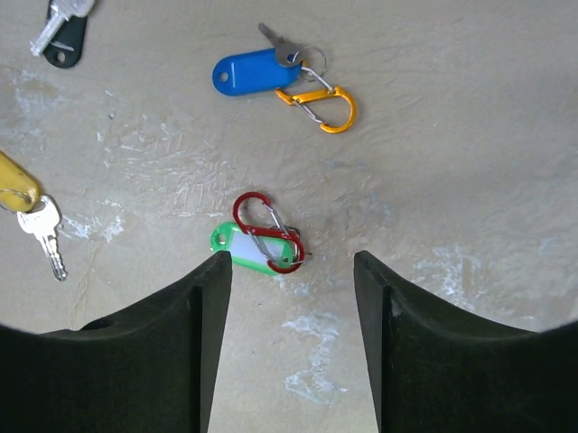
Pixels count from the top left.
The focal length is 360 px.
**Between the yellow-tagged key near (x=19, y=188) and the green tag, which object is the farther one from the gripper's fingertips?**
yellow-tagged key

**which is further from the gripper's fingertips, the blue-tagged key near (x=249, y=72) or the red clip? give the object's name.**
blue-tagged key

